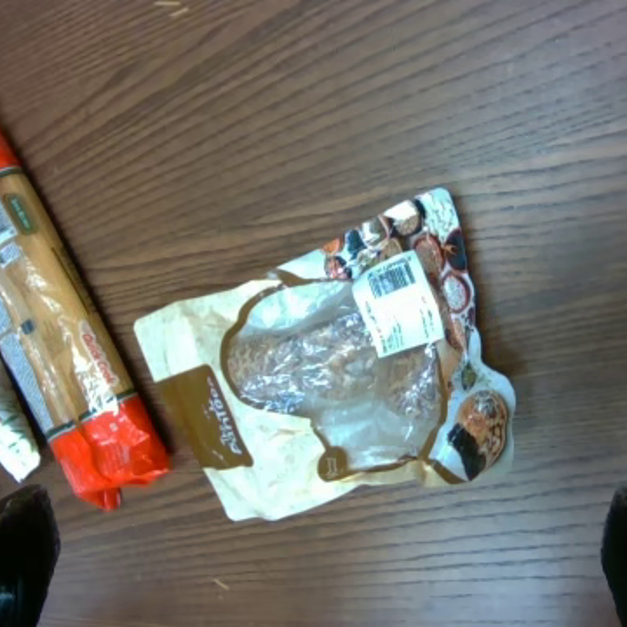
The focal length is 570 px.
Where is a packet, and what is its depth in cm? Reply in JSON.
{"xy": [330, 389], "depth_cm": 32.2}
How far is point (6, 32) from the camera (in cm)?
40.6
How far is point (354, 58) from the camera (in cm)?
31.5
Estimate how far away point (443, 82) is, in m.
0.299
